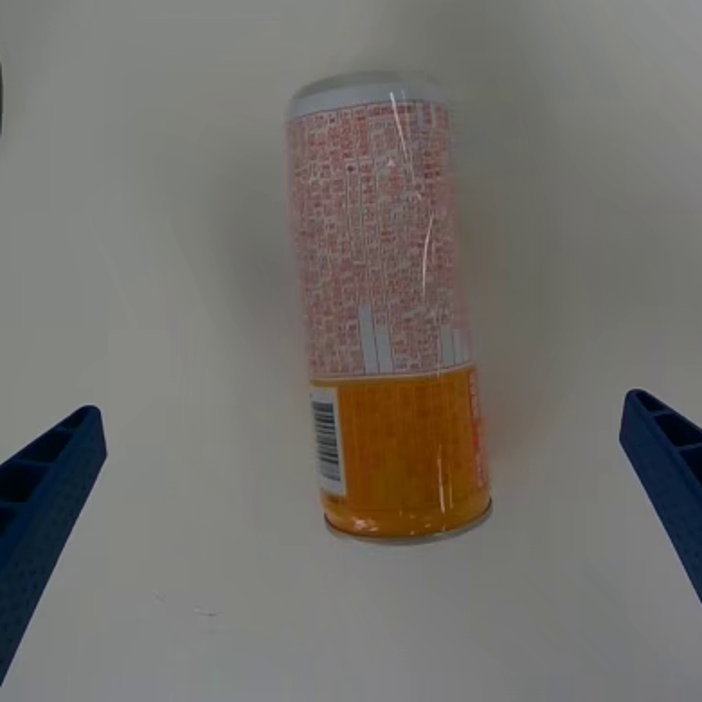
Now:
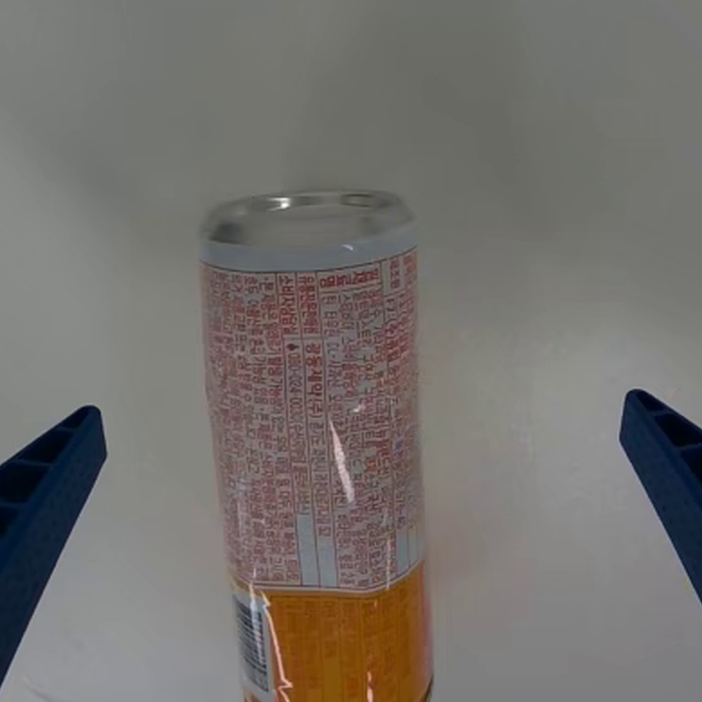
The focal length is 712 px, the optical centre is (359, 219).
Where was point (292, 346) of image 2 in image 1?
[351, 168]
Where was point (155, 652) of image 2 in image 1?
[254, 540]
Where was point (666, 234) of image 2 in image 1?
[658, 102]
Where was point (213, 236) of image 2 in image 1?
[294, 99]
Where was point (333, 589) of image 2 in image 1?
[390, 374]
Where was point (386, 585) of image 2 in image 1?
[434, 373]
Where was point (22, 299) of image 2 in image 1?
[157, 224]
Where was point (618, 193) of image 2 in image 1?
[614, 74]
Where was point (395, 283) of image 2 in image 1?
[427, 121]
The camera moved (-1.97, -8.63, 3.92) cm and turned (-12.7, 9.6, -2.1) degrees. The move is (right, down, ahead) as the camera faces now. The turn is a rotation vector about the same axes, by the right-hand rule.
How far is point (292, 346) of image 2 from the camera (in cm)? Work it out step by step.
Match in image 1: (351, 168)
Lens distortion: small
Corrected for the turn = (351, 168) rotated by (12.7, -9.6, 2.1) degrees = (232, -1)
Shift in y = -1 - 346 = -347 px
Pixels from centre = -1 - 219 = -220 px
Depth = (focal length * move down - pixels from centre * move ahead) / shift = (712 * (-8.63) - (-220) * 3.92) / (-347) = (-6144.56 - (-862.4)) / (-347) = -5282.16 / (-347) = 15.2 cm
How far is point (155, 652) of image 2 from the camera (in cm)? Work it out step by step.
Match in image 1: (254, 540)
Lens distortion: too large to triangulate
Depth: about 23.3 cm
